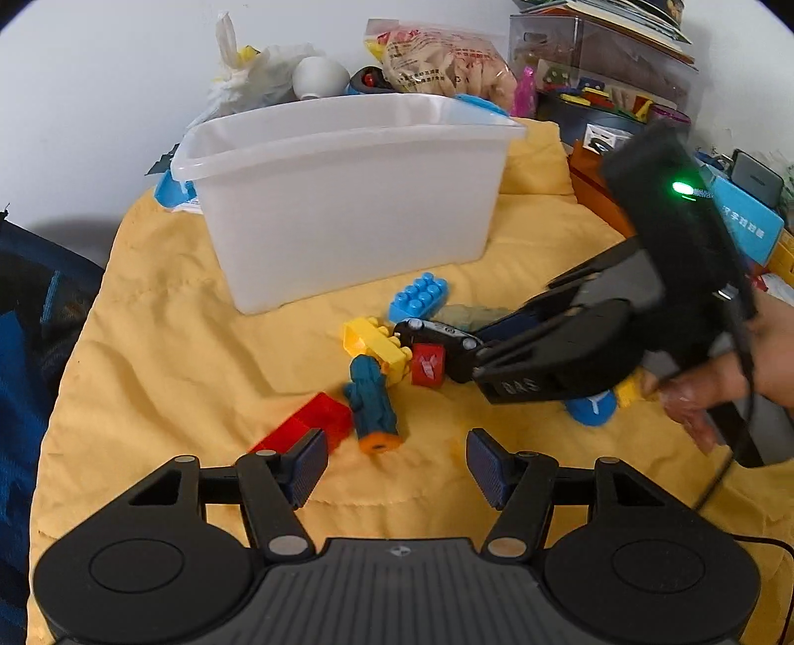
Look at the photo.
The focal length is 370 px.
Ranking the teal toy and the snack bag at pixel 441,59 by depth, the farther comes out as the snack bag.
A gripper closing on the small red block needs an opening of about 2 cm.
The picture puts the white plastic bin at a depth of 25 cm.
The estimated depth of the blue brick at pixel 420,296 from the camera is 27 cm.
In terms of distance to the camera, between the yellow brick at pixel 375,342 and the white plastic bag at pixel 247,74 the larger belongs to the white plastic bag.
